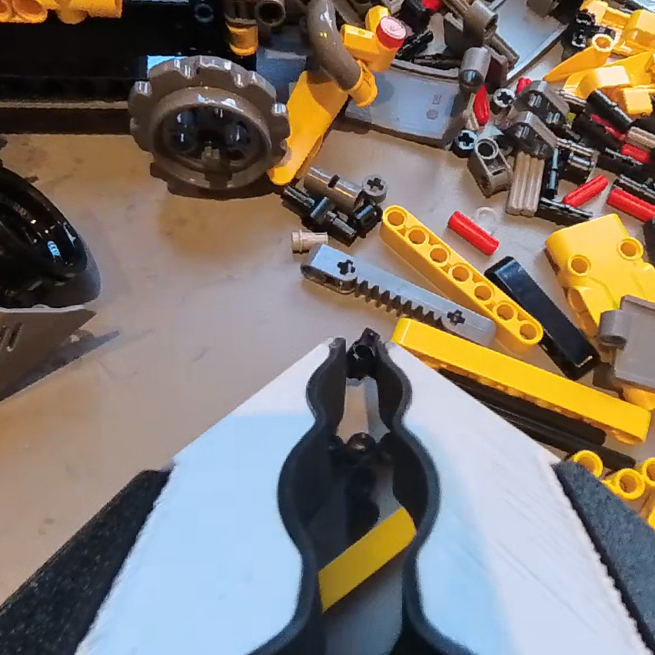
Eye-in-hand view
Who's farther from the camera here, point (458, 654) or point (128, 214)?
Answer:
For point (458, 654) versus point (128, 214), the deeper object is point (128, 214).
Who's farther from the camera here, point (78, 279) or point (142, 590)?
Answer:
For point (78, 279) versus point (142, 590), the deeper object is point (78, 279).
Please compute the straight-line distance between point (566, 356) and point (15, 193). Report lengths in meters.
Answer:
A straight line from point (566, 356) to point (15, 193) would be 0.145 metres long.
Could you work out the distance between point (21, 235) and point (128, 214) in meters?
Answer:
Between point (21, 235) and point (128, 214), the distance is 0.032 metres.
Does point (15, 193) fall at a range of less than 0.1 metres from the camera? Return a boolean.
Answer:
false
